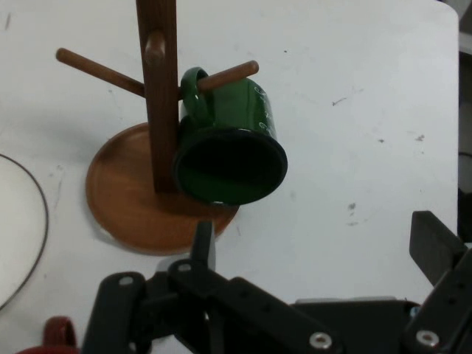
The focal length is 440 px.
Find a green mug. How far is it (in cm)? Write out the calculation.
Position in the image: (230, 160)
Endpoints: (179, 133), (277, 142)
Apparent span = √((277 - 179)² + (142 - 133)²) = 98 px
True span ≈ 7.6 cm
Depth = focal length × true span / apparent span = 440 × 7.6 / 98 = 34.1 cm
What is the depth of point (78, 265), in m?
0.379
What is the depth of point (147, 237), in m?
0.387
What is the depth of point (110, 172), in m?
0.415
